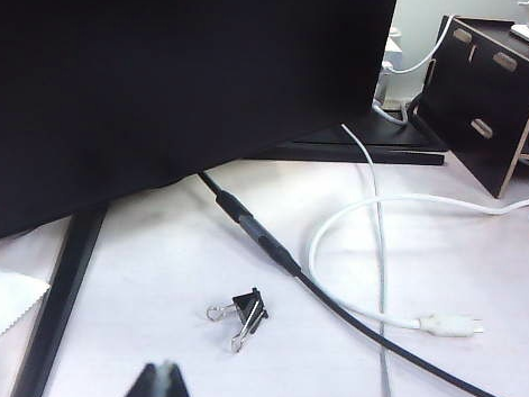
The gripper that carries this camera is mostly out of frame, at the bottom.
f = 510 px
Q: How far is the binder clip located at (247,305) from the end of the gripper fingers in centimetres? Answer in a sentence.
A: The Euclidean distance from the gripper fingertips to the binder clip located at (247,305) is 21.2 cm.
